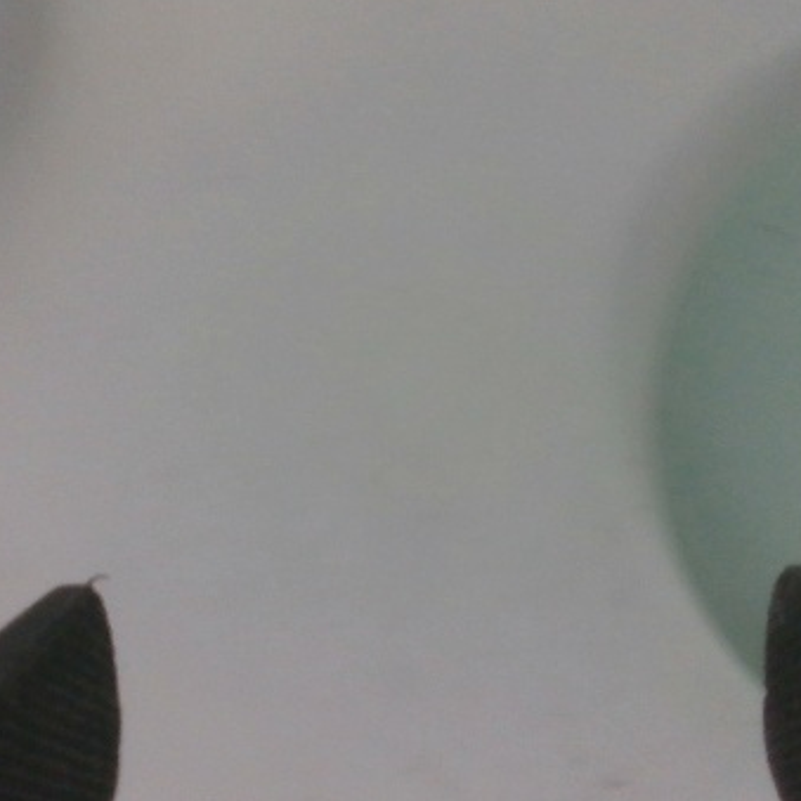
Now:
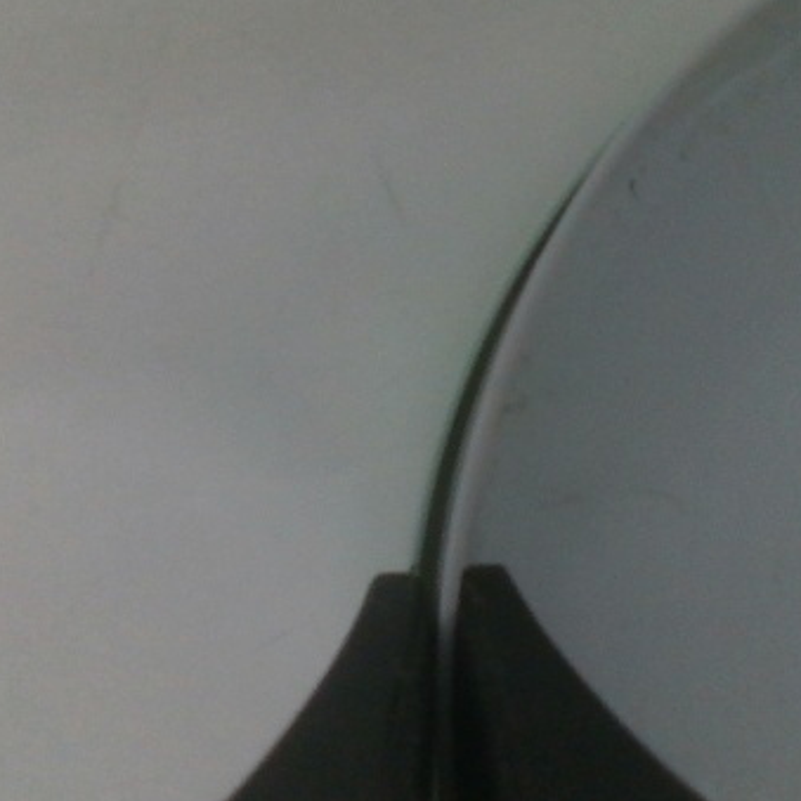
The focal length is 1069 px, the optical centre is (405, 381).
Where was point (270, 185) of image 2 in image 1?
[551, 202]
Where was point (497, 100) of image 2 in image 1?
[665, 154]
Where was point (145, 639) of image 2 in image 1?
[496, 423]
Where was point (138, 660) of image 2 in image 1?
[492, 433]
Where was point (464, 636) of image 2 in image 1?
on the gripper
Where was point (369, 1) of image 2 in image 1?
[597, 110]
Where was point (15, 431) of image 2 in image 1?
[436, 321]
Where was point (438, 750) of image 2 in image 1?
on the gripper
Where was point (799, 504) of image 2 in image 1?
out of view
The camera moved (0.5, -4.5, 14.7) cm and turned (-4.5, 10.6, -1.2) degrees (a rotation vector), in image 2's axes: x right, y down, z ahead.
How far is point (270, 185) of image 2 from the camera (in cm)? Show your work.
Match in image 1: (551, 202)
Lens distortion: small
Without the rotation = (551, 202) rotated by (4.5, -10.6, 1.2) degrees = (358, 117)
Shift in x = 358 - 270 = 88 px
Pixels from centre = 358 - 405 = -47 px
Depth = (focal length × move right - pixels from centre × move ahead) / shift = (1069 × 0.5 - (-47) × 14.7) / 88 = (534.5 - (-690.9)) / 88 = 1225.4 / 88 = 13.9 cm
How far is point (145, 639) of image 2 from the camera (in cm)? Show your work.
Match in image 1: (496, 423)
Lens distortion: small
Without the rotation = (496, 423) rotated by (4.5, -10.6, 1.2) degrees = (298, 339)
Shift in y = 339 - 639 = -300 px
Pixels from centre = 339 - 381 = -42 px
Depth = (focal length × move down - pixels from centre × move ahead) / shift = (1069 × (-4.5) - (-42) × 14.7) / (-300) = (-4810.5 - (-617.4)) / (-300) = -4193.1 / (-300) = 14.0 cm
